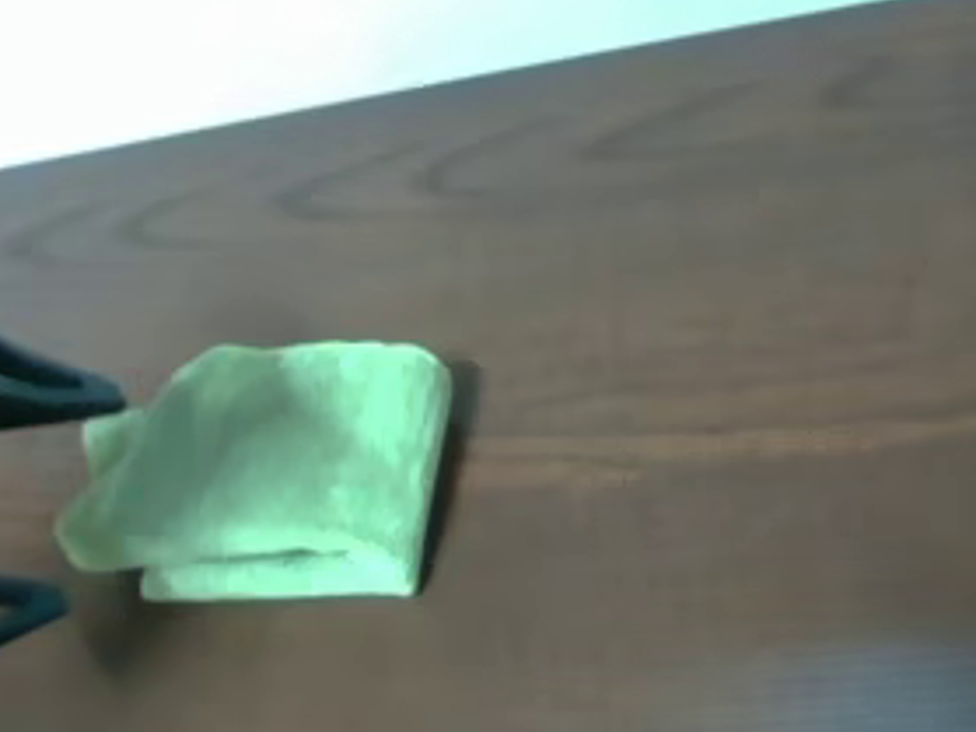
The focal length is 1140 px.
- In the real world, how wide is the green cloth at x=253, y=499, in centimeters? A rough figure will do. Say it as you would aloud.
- fifteen centimetres
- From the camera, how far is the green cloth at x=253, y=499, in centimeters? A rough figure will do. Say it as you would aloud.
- forty-seven centimetres
